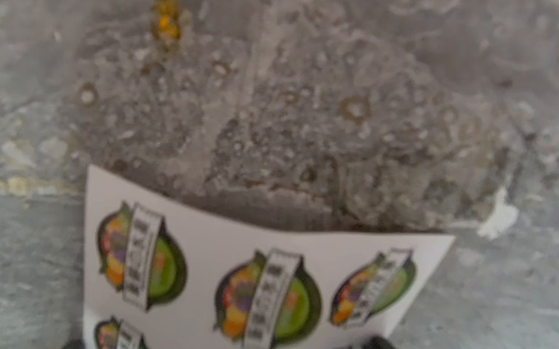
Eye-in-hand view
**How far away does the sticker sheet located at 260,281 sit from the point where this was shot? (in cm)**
Approx. 7.6 centimetres.

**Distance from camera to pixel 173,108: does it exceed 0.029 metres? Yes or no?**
Yes.

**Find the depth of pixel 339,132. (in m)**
Approx. 0.071 metres.

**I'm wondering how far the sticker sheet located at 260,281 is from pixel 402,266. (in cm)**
Approx. 3.0 centimetres.

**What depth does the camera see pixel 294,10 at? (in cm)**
Approx. 6.0 centimetres.

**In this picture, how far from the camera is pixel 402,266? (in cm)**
Approx. 8.5 centimetres.

